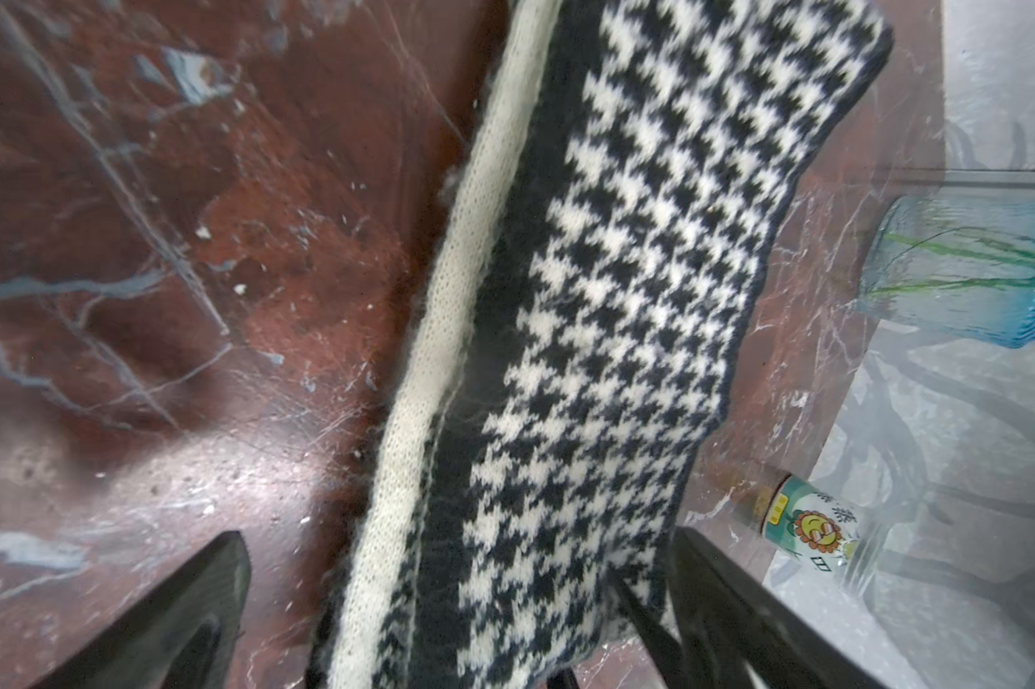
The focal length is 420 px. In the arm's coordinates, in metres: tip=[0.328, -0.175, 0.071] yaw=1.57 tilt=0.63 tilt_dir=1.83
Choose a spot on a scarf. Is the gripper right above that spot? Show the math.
Scarf: pixel (637, 264)
Going straight down, the gripper lands at: (372, 446)
Error right in the picture ≈ 0.109 m
Error up in the picture ≈ 0.044 m
Picture right, in the arm's axes = (cos(yaw), sin(yaw)) = (cos(1.57), sin(1.57)) = (0.001, 1.000)
Picture up, in the arm's axes = (-sin(yaw), cos(yaw)) = (-1.000, 0.001)
Move = error right * picture right + error up * picture up = 0.109 * (0.001, 1.000) + 0.044 * (-1.000, 0.001) = (-0.044, 0.109) m
New position = tip + move = (0.328, -0.175) + (-0.044, 0.109) = (0.284, -0.066) m
Length of the move = sqrt((-0.044)^2 + 0.109^2) = 0.118 m
Lined up (within 0.02 m)? 0.118 >= 0.02, so no
